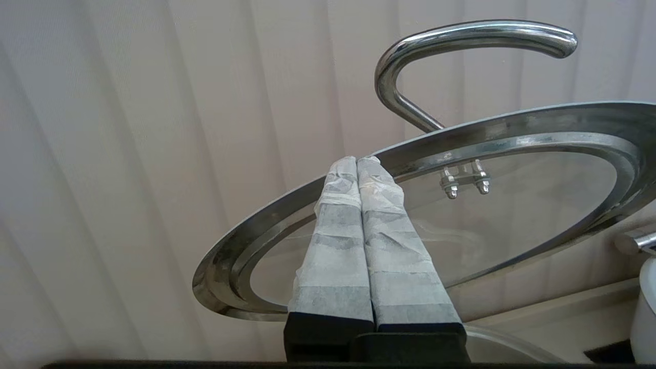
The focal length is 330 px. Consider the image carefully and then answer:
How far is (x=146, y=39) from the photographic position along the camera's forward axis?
0.317 m

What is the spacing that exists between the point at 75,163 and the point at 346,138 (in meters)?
0.292

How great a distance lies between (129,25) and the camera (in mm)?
311

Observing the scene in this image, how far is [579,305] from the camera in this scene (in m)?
0.490

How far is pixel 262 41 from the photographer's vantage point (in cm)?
33.6

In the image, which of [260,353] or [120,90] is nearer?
[120,90]

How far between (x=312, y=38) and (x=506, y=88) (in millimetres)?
242

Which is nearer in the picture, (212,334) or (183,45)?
(183,45)

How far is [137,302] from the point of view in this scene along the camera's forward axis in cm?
42.0

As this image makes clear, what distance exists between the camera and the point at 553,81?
1.350 feet

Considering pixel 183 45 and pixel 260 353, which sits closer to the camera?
pixel 183 45

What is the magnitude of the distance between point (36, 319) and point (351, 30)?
50.4cm

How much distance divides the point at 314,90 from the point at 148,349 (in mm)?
406

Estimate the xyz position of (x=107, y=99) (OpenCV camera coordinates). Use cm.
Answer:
(-22.0, -9.0, 33.0)

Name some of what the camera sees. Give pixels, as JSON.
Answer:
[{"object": "hooked steel handle", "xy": [461, 39]}]

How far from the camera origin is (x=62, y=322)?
411 millimetres

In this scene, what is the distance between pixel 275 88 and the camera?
1.165ft

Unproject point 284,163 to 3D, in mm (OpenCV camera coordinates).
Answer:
(-51, -30, 387)
